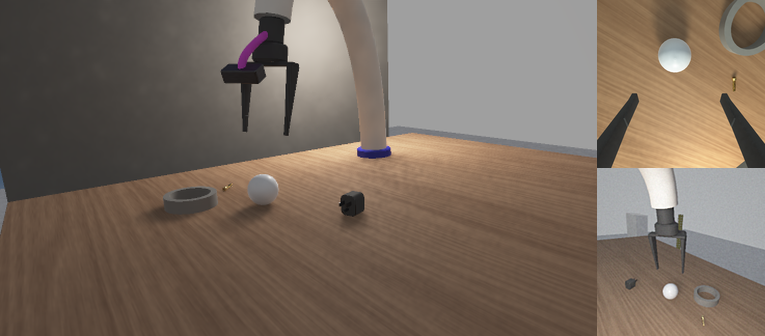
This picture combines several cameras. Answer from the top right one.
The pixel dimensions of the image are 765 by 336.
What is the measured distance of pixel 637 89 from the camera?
0.794 feet

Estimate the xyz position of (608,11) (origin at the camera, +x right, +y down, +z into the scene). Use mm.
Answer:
(-121, -120, 182)

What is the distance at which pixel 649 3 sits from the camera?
18.2 centimetres

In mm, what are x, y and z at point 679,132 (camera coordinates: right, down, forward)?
(-5, 131, 302)

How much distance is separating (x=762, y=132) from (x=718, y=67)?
25.2 centimetres

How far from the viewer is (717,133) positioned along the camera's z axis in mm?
315

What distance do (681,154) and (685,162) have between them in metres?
0.04

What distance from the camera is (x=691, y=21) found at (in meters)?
0.20

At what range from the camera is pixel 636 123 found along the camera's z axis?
27.9cm

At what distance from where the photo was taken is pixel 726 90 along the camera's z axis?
261mm

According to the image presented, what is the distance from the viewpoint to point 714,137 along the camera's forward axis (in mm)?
321

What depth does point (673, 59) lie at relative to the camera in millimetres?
166

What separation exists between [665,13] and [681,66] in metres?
0.10

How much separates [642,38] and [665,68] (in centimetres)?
7.7

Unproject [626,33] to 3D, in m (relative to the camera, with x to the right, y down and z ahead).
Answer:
(-0.097, -0.091, 0.197)

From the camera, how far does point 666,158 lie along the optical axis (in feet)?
1.12
